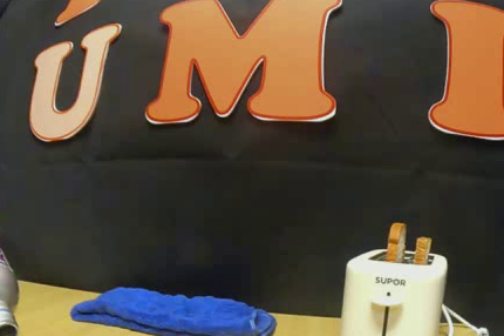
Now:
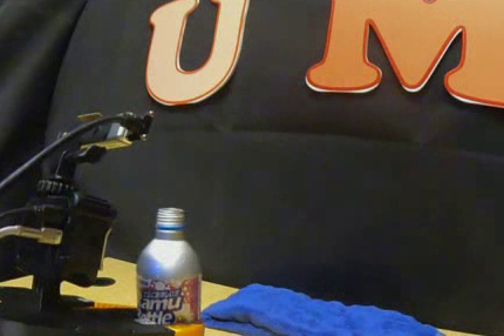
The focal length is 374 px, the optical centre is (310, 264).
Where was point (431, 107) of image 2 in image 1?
[240, 127]
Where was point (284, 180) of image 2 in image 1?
[133, 199]
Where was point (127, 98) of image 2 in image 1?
[14, 135]
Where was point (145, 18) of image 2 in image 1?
[31, 61]
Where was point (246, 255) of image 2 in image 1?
[111, 265]
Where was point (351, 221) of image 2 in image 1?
[184, 228]
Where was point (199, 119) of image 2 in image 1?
[70, 152]
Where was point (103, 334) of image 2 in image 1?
moved
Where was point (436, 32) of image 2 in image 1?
[243, 63]
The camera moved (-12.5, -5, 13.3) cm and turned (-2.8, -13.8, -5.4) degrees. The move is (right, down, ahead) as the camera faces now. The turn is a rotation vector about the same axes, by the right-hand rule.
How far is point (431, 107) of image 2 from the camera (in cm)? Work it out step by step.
Same point in image 1: (240, 127)
Lens distortion: too large to triangulate
Depth ≈ 47.7 cm
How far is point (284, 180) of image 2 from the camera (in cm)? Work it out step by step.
Same point in image 1: (133, 199)
Lens distortion: too large to triangulate
Depth ≈ 61.5 cm
